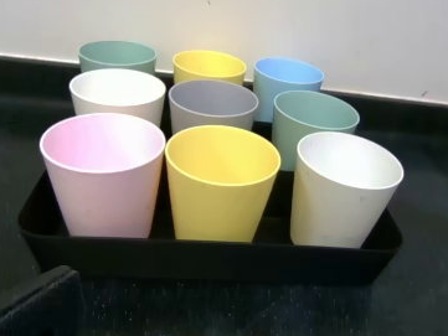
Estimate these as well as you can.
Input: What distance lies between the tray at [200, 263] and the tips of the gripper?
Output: 7.0 in
